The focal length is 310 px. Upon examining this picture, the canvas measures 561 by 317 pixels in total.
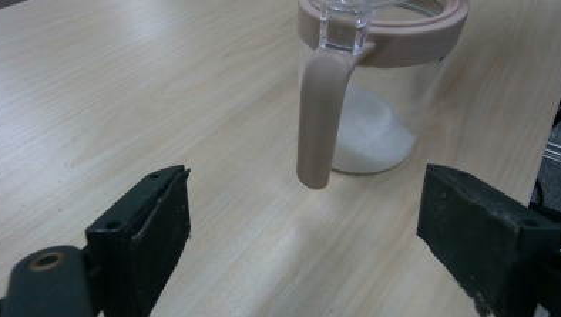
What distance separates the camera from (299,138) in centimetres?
14.3

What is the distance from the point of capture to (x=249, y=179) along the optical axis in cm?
19.3

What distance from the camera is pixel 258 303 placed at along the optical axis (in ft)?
0.47

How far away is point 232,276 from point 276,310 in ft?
0.09

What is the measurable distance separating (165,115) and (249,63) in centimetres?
9.5

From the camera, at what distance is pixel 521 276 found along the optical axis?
0.208 feet

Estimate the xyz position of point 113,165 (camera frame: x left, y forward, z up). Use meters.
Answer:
(0.110, 0.203, -0.005)

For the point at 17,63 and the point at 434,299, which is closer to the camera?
the point at 434,299

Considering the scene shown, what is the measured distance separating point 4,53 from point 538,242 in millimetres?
425

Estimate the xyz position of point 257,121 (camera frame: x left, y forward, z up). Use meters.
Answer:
(0.017, 0.230, 0.028)

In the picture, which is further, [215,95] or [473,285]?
[215,95]

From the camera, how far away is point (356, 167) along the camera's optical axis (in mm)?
187

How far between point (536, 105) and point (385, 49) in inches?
7.32

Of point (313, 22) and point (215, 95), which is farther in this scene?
point (215, 95)

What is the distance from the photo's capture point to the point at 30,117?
238mm

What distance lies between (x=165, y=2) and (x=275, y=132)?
28.2cm

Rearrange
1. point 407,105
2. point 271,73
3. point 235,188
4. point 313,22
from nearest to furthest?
point 313,22
point 407,105
point 235,188
point 271,73

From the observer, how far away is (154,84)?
0.869ft

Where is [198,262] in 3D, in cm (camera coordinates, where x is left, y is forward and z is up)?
(4.2, 15.7, -5.3)

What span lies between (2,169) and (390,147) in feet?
0.82

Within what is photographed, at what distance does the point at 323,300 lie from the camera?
143 millimetres

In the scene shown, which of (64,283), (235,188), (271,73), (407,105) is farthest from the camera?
(271,73)

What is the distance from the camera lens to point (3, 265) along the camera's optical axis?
15.7 centimetres
